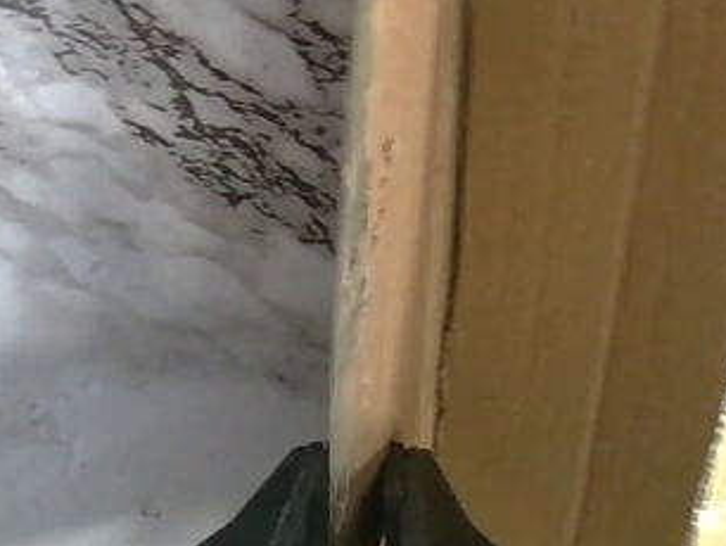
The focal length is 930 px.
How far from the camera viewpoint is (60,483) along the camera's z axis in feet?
0.45

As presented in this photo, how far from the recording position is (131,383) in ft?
0.45

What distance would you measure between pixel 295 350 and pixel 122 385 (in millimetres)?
29

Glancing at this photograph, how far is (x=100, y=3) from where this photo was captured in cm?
11.7

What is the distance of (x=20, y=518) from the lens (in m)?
0.13

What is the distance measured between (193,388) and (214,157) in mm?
36

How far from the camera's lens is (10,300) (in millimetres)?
123

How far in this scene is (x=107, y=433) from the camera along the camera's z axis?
138mm

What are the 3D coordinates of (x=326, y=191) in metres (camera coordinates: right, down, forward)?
(-0.006, -0.012, 0.145)

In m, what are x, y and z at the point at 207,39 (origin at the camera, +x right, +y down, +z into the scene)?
(-0.020, -0.031, 0.126)

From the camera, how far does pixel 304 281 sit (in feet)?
0.49

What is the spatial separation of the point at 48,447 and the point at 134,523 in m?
0.02

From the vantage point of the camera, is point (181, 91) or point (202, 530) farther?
point (202, 530)

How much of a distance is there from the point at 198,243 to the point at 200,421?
3.0 centimetres

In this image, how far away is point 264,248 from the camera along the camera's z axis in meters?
0.14

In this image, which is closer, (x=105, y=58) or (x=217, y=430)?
(x=105, y=58)

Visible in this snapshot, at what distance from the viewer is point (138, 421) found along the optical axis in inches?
5.52

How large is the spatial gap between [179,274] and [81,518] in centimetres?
4.1

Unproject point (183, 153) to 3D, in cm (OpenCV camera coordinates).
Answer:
(-2.4, -1.6, 13.0)
